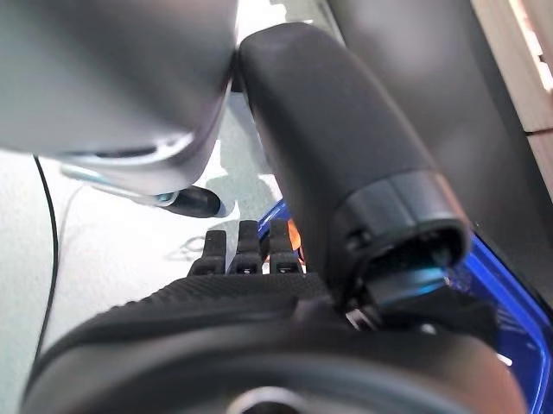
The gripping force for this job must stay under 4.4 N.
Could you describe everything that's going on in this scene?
A black robotic hand with stubby fingers fills the lower part of the view, with a thick dark segment angling up across the middle and a smooth grey rounded part at the upper left. Behind it is a pale, brightly lit surface with a thin black cable on the left. On the right, a blue container with something orange inside is partly hidden by the hand, next to a dark grey panel.
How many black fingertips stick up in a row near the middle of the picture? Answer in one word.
Three
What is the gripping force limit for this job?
Under 4.4 N
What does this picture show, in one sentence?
It shows a close-up of a black and grey robotic hand over a pale surface, with a blue container partly hidden behind it.
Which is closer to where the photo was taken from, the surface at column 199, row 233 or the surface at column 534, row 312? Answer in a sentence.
I'd say the surface at column 534, row 312.
